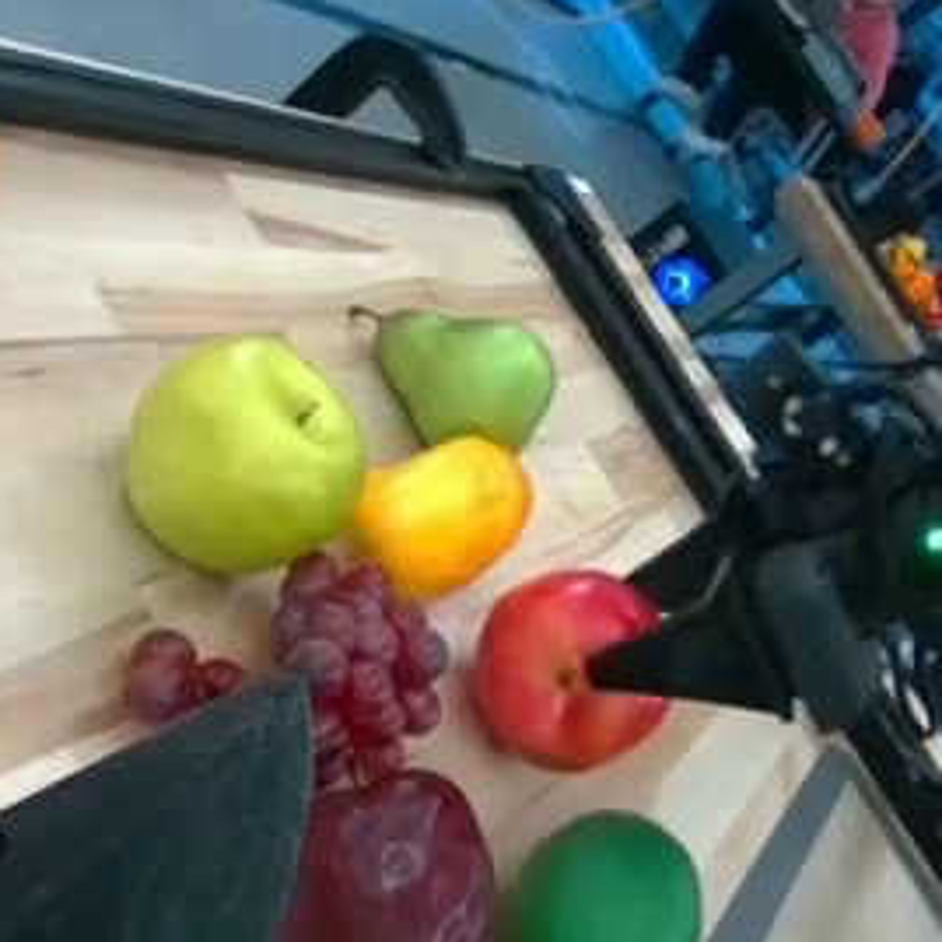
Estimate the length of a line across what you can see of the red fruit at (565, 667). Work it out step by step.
Real size ≈ 7.6 cm
Endpoints: (554, 576), (577, 768)
Size in pixels = √((577 - 554)² + (768 - 576)²) = 193 px
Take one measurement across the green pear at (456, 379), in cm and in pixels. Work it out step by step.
Real size ≈ 8.0 cm
Endpoints: (385, 374), (556, 388)
Size in pixels = √((556 - 385)² + (388 - 374)²) = 172 px
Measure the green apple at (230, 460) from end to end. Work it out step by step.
Real size ≈ 7.7 cm
Endpoints: (134, 509), (347, 403)
Size in pixels = √((347 - 134)² + (509 - 403)²) = 238 px
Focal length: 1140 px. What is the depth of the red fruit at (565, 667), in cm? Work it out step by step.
Depth = focal length · real size / size in pixels = 1140 · 7.6 / 193 = 44.9 cm
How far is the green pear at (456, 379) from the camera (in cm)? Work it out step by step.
Depth = focal length · real size / size in pixels = 1140 · 8.0 / 172 = 53.0 cm
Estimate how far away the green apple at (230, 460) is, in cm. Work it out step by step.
Depth = focal length · real size / size in pixels = 1140 · 7.7 / 238 = 36.9 cm
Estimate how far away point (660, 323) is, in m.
0.896
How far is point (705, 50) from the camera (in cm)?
420.1
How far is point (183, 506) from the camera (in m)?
0.360
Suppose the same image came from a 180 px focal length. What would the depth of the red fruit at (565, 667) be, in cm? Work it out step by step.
Depth = focal length · real size / size in pixels = 180 · 7.6 / 193 = 7.1 cm
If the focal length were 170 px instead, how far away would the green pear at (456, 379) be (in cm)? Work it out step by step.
Depth = focal length · real size / size in pixels = 170 · 8.0 / 172 = 7.9 cm
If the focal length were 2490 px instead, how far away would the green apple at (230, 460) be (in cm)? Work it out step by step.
Depth = focal length · real size / size in pixels = 2490 · 7.7 / 238 = 80.6 cm
